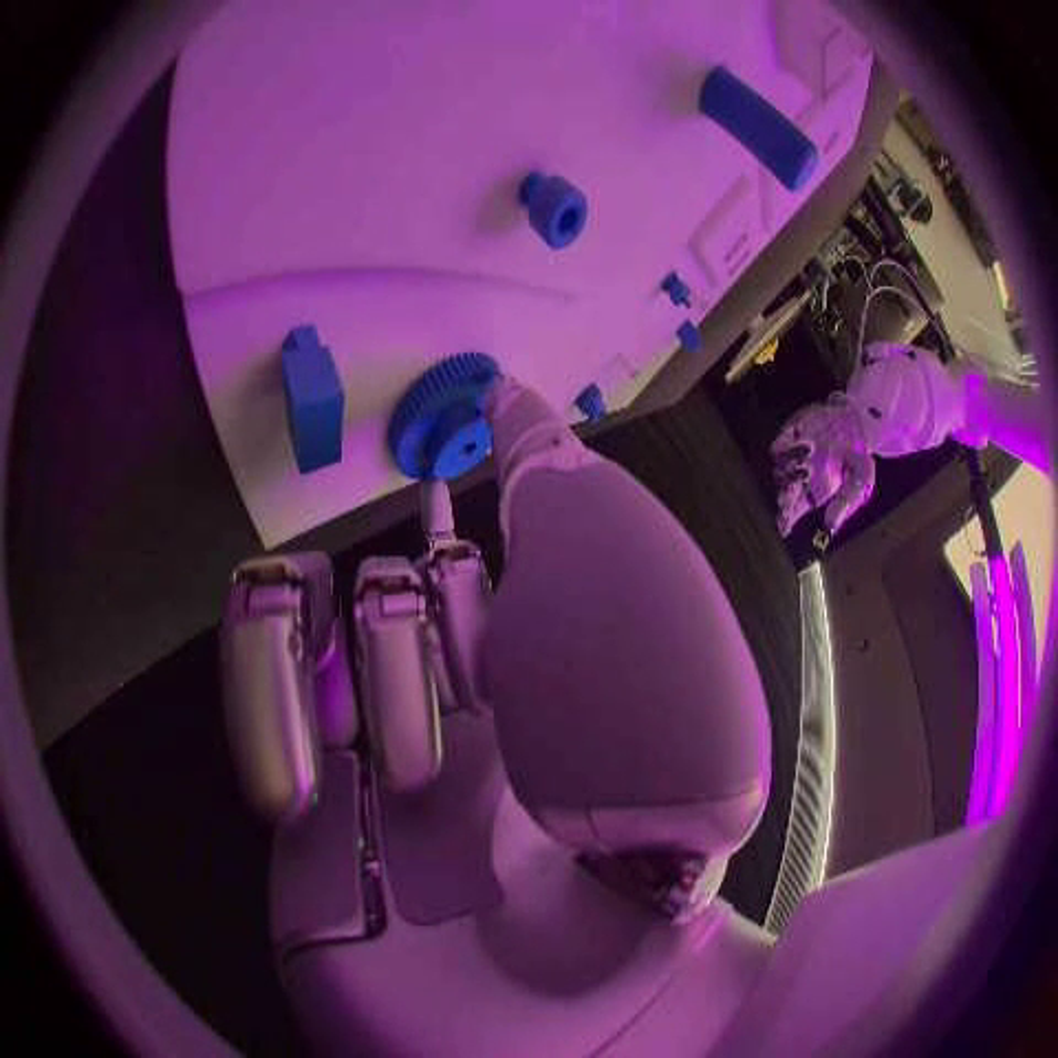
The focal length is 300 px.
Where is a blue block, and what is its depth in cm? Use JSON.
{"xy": [309, 397], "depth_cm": 5.5}
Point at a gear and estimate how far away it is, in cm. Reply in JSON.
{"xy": [448, 422], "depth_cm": 11.9}
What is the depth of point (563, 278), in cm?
10.1
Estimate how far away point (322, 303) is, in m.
0.059
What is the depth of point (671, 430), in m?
1.334
